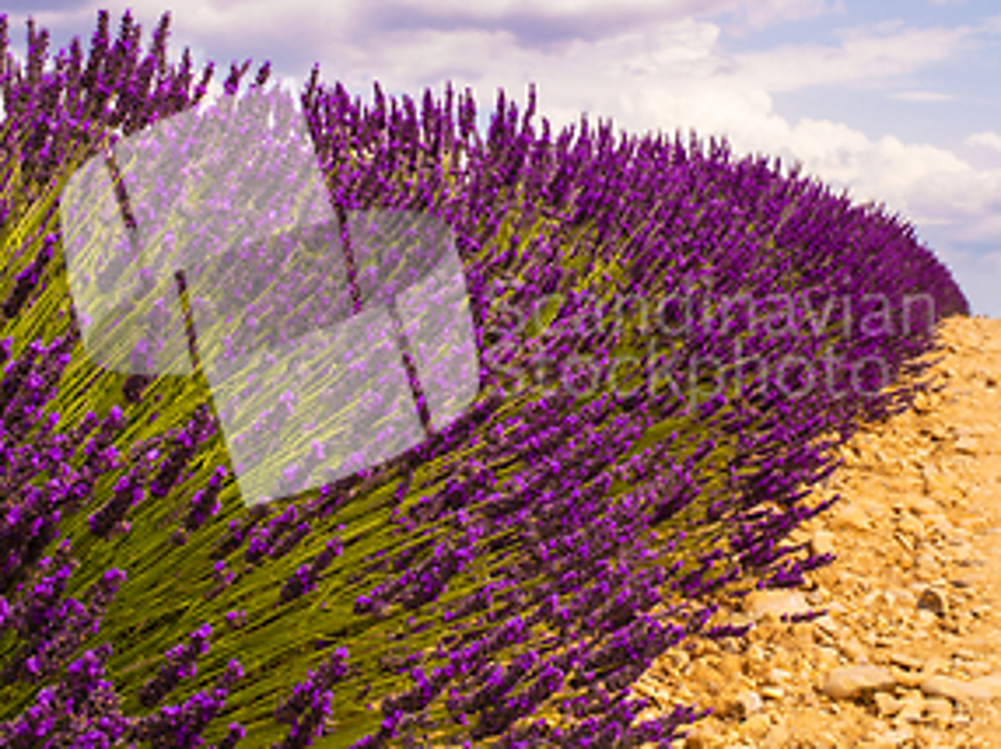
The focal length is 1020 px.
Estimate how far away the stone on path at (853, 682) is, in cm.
289.6
